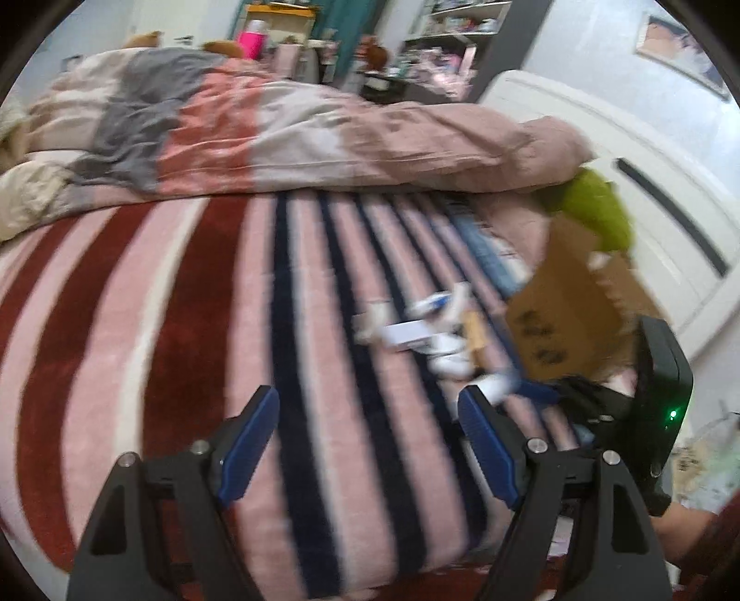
> How far into the scene is the spot at (495, 386), counting from the camera (centimetres)? Roughly is fine.
26 cm
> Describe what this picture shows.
A two-fingered gripper with blue pads is held over a bed with a striped cover, where several small items lie near an open cardboard box.
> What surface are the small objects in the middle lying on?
A striped blanket on a bed
> What depth does the camera see the box at (569, 315) at (centimetres)? Roughly is fine.
26 cm
> How do the green plush at (597, 213) and the striped blanket at (185, 301) compare, which is closer to the camera?
The striped blanket
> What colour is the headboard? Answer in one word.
White
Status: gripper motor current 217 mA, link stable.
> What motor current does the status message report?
The reported gripper motor current is 217 mA.
> Find out if the bunched duvet at (301, 134) is farther than 20 cm from the camera
Yes
